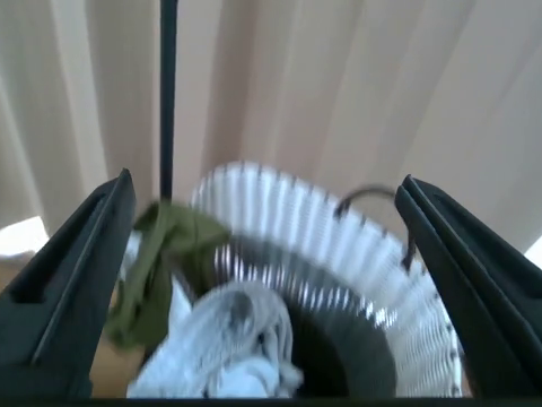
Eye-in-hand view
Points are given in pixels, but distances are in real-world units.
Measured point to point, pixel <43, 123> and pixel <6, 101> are 89 mm apart.
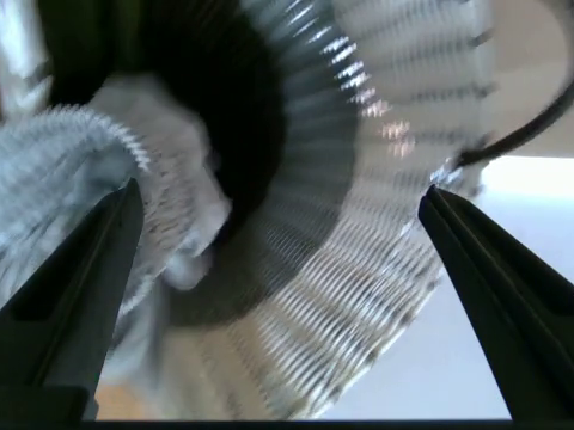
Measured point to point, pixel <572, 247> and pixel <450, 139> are 431 mm apart.
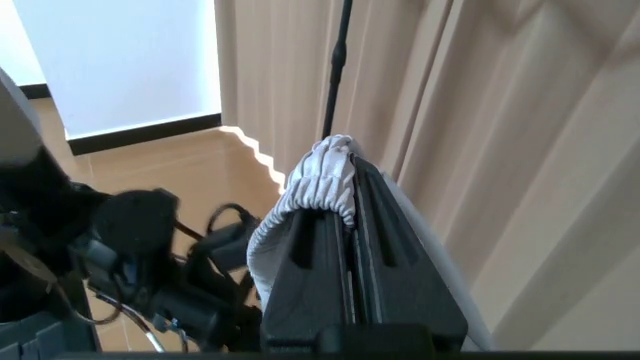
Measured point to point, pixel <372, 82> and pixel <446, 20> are 212 mm apart.
